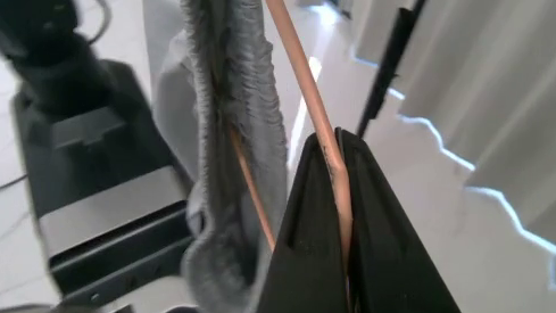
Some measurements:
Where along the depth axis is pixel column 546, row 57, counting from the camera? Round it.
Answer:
101 centimeters.
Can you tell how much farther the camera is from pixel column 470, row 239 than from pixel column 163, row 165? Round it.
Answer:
78 centimeters.
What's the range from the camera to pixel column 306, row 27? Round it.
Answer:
189 centimeters.
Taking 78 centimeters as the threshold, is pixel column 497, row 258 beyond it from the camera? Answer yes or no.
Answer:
Yes.
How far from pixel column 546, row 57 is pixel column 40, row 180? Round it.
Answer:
125 centimeters.
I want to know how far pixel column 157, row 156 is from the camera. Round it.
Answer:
45 centimeters.
